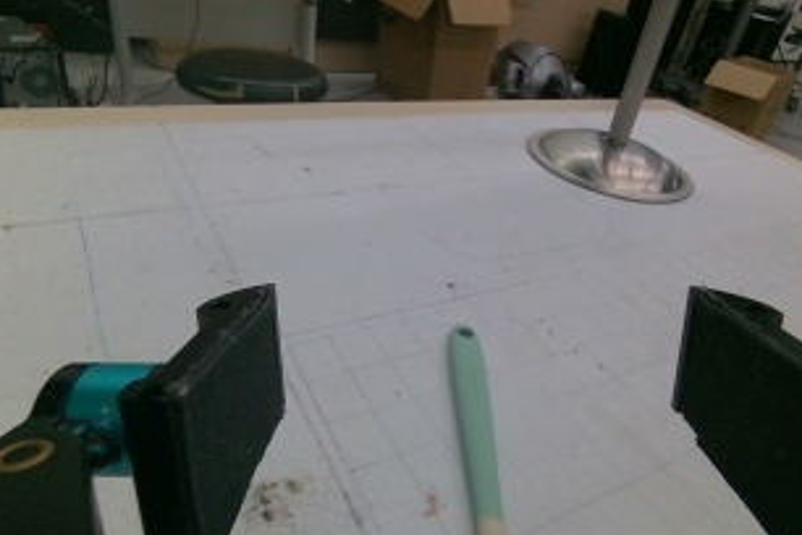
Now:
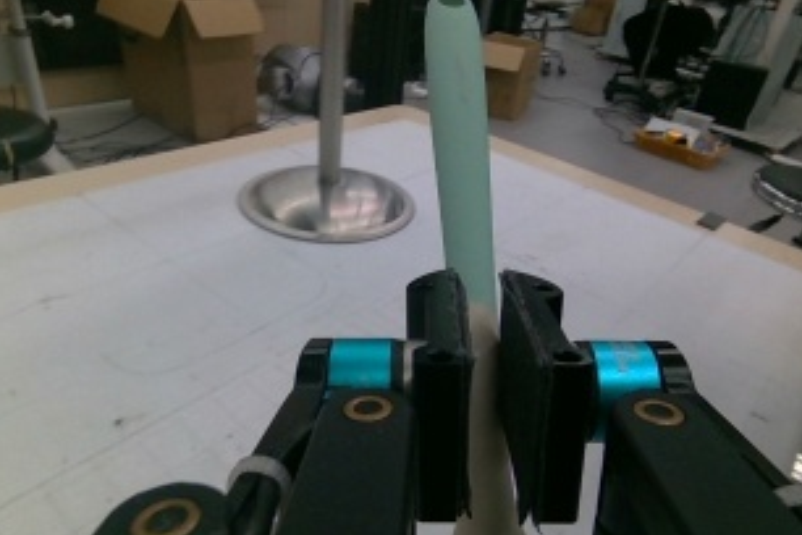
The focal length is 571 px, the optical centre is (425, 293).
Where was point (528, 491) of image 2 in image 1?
on the gripper
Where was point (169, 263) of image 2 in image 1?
[475, 181]
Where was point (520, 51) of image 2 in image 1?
[771, 78]
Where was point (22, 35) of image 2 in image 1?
[311, 4]
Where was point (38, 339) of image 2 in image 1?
[381, 212]
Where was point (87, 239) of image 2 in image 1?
[408, 150]
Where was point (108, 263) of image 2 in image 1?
[427, 171]
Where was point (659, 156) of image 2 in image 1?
out of view
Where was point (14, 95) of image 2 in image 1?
[290, 55]
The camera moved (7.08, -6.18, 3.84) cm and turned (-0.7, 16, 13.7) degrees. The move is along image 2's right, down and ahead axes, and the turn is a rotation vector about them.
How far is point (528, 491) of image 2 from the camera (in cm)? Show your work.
In image 1: it moves with the camera, so can't triangulate
Depth by eye ≈ 8.3 cm
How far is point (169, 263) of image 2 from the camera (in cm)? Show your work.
In image 1: (475, 181)
Lens distortion: small
Corrected for the turn = (475, 181) rotated by (0.7, -16, -13.7) degrees = (286, 182)
Disparity in x = 286 - 169 = 117 px
Pixels from centre = 286 - 425 = -139 px
Depth = (focal length · move right - pixels from centre · move ahead) / disparity = (571 · 7.08 - (-139) · 3.84) / 117 = (4042.68 - (-533.76)) / 117 = 4576.44 / 117 = 39.1 cm
